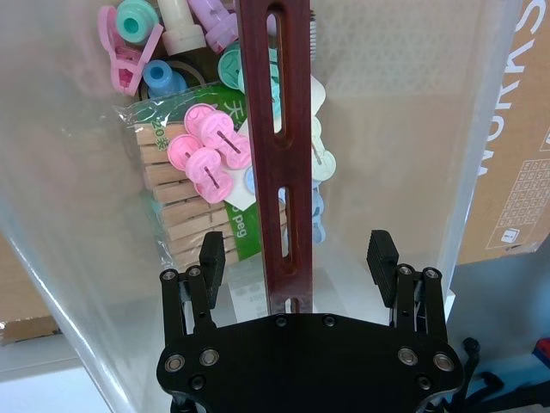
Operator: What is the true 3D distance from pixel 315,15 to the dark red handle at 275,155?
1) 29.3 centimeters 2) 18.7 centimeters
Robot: 2)
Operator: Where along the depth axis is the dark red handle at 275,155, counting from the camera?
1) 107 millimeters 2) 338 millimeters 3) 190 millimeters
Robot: 1)
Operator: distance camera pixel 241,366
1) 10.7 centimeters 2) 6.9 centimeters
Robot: 1)
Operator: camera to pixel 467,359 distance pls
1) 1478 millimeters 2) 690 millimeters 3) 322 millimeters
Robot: 1)
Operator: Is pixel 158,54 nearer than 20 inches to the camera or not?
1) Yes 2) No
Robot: 1)
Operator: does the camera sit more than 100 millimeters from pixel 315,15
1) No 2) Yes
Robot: 2)
